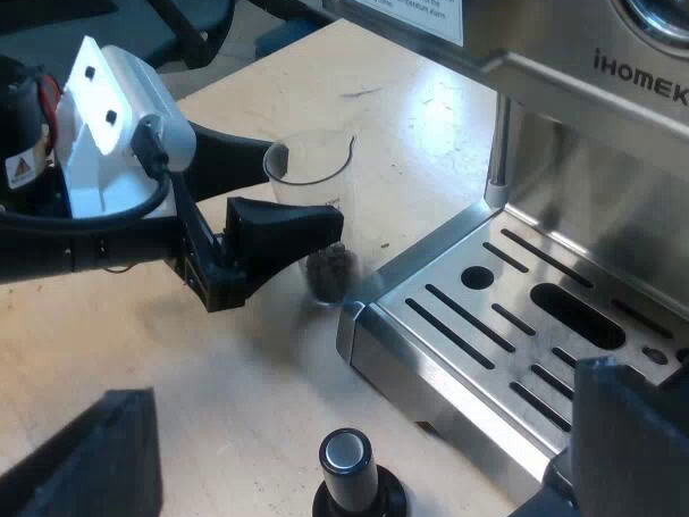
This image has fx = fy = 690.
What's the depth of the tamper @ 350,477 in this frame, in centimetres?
31.6
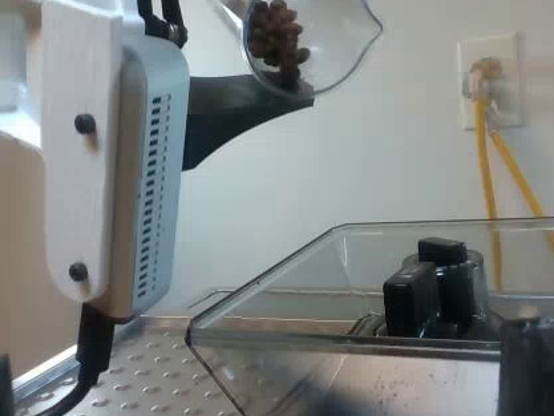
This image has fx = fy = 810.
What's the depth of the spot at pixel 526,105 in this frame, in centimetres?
108.5
